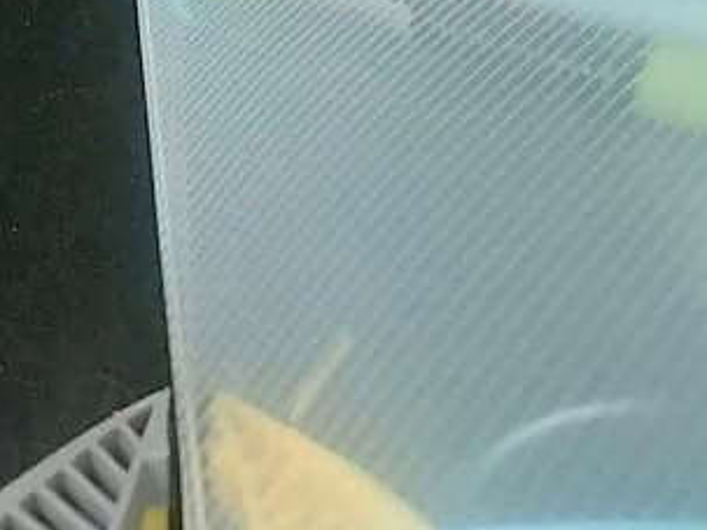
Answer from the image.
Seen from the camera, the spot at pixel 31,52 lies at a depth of 8.8 inches.
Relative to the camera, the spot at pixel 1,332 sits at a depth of 9.5 inches.
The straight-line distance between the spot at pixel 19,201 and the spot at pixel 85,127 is 0.9 inches.
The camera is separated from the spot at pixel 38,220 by 9.2 inches.
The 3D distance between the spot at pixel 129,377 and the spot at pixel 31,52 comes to 3.0 inches.
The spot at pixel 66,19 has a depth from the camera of 8.8 inches.
